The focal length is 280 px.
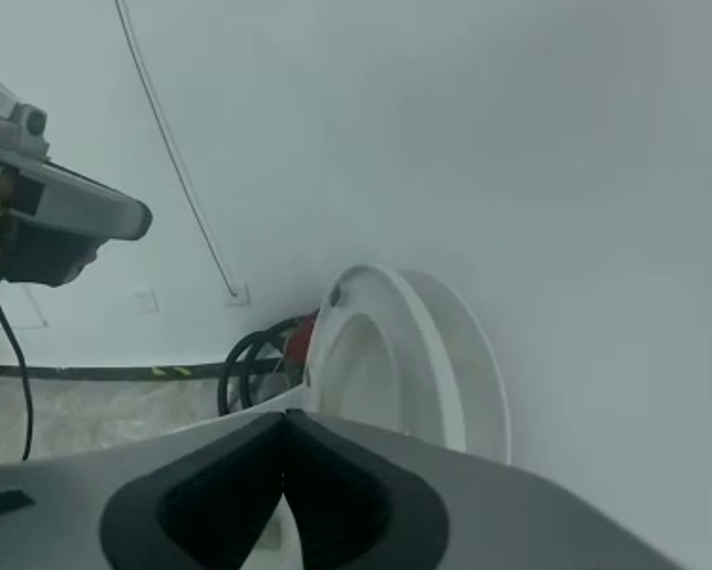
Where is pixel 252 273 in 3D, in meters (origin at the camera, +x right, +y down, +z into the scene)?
(-0.328, -0.035, 0.876)

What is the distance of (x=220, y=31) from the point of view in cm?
50.1

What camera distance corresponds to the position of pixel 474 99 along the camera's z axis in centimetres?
53.1

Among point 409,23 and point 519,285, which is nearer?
point 519,285

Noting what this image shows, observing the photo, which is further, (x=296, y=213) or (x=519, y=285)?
(x=296, y=213)

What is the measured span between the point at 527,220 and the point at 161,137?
0.852 m

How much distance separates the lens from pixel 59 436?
66.1 centimetres

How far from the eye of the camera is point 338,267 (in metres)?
0.956

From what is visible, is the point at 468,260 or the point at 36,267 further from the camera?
the point at 468,260

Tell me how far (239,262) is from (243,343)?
30.5cm

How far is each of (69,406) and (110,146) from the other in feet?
3.537

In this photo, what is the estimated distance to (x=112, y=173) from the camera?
57.7 centimetres

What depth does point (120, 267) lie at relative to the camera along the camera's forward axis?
720 mm

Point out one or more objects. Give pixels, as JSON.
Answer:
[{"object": "upright ring", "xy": [408, 351]}]

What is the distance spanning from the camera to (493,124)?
0.504m

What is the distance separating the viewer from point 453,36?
1.704 ft

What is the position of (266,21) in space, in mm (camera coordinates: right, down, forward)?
(-185, -652, 525)

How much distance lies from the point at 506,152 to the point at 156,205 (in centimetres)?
86.5
